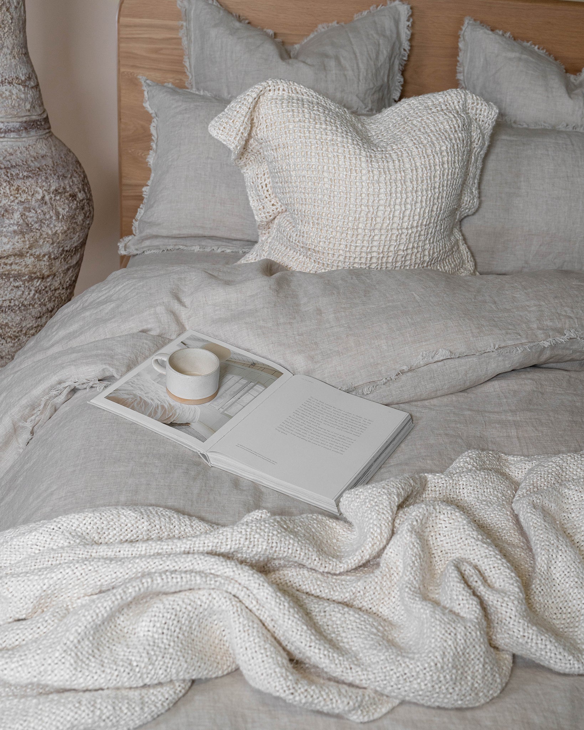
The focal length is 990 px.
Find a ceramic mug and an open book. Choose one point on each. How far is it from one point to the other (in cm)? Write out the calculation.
Ceramic mug: at (190, 374), depth ≈ 154.0 cm
Open book: at (266, 424), depth ≈ 152.4 cm
Difference across the image ≈ 14.2 cm
Depth difference = 154.0 - 152.4 = 1.6 cm
Total distance = √(difference across the image² + depth difference²) = √(14.2² + 1.6²) = 14.3 cm
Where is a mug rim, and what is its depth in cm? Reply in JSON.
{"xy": [193, 350], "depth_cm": 157.1}
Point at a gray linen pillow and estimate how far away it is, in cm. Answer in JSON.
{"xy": [190, 181], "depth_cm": 210.7}
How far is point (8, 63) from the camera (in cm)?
207.0
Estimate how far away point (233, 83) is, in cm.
218.3
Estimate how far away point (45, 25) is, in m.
2.466
